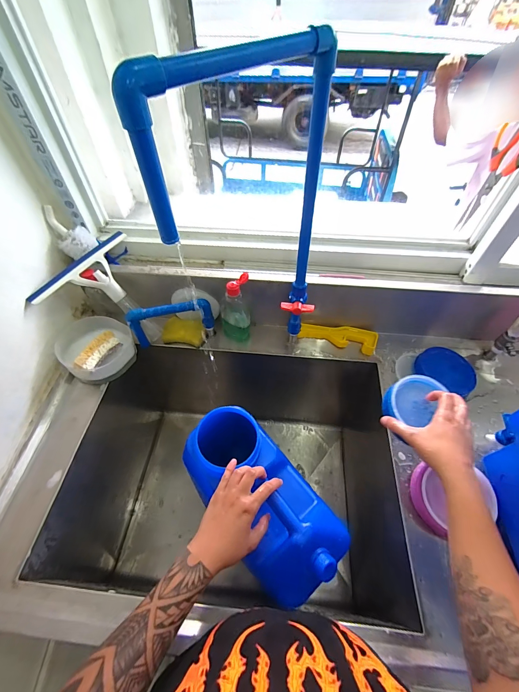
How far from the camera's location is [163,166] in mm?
842

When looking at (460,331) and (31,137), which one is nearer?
(31,137)

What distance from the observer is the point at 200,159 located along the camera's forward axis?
3.100 ft

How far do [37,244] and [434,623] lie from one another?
94.0 centimetres

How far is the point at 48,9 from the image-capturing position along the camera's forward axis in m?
0.539

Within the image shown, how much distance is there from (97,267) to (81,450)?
0.376m

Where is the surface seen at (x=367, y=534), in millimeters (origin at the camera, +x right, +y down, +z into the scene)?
(239, 415, 664)

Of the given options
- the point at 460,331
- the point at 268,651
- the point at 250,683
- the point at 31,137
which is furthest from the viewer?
the point at 460,331

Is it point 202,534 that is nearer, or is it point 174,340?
point 202,534

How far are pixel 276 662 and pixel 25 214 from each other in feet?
2.582

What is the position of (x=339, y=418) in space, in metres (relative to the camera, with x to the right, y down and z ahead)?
(0.265, 0.240, 0.999)

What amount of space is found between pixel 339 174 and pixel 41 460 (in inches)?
94.87

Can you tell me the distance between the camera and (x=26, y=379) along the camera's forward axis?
582mm

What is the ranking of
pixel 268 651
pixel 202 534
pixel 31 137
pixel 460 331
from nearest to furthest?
pixel 268 651, pixel 202 534, pixel 31 137, pixel 460 331

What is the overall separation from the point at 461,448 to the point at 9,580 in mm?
685

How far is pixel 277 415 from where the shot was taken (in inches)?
39.04

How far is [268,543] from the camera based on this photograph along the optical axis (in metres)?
0.499

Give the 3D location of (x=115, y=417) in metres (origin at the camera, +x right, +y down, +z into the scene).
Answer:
(-0.340, 0.168, 0.709)

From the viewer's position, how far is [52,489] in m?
0.526

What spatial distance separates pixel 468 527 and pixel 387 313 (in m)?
0.477

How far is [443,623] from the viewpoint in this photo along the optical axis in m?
0.425

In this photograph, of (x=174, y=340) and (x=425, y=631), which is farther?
(x=174, y=340)

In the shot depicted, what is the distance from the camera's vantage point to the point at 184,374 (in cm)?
121.8
